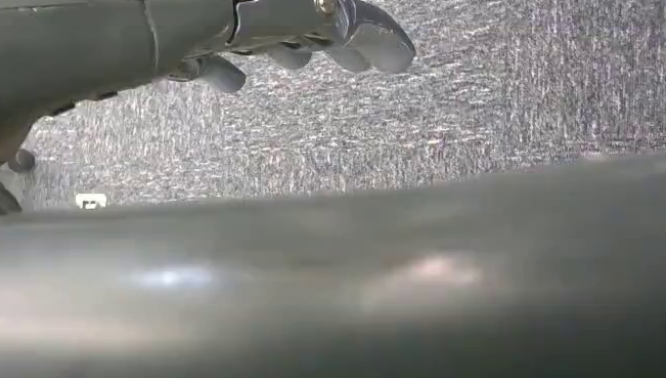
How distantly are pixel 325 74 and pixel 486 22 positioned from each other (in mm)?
195

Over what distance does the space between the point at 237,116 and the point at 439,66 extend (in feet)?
0.933

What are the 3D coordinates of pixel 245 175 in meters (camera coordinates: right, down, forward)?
(-0.125, -0.018, 0.617)

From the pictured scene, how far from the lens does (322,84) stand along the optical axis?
56.7cm

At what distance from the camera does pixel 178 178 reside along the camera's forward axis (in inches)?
26.41

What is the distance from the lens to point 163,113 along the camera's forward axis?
69.0cm

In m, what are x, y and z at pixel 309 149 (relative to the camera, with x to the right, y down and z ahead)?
(-0.031, -0.051, 0.574)

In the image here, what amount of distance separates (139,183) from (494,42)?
0.560 metres

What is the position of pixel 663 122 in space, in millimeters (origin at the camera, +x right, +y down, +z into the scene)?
(313, -63, 428)

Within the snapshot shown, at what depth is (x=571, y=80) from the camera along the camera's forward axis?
45.6 centimetres

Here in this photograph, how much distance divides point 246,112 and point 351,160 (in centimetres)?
17.7

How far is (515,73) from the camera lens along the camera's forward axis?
18.72 inches

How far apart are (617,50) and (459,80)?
149 mm

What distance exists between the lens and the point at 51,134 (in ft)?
2.640

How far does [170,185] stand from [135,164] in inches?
3.40

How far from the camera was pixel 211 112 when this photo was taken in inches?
25.49

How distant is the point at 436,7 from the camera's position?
507 millimetres

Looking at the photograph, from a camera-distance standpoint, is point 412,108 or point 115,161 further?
point 115,161

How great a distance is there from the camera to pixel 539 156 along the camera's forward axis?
0.466 meters

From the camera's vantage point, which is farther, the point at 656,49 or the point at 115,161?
the point at 115,161

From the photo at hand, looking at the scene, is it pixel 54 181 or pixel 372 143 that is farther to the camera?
pixel 54 181
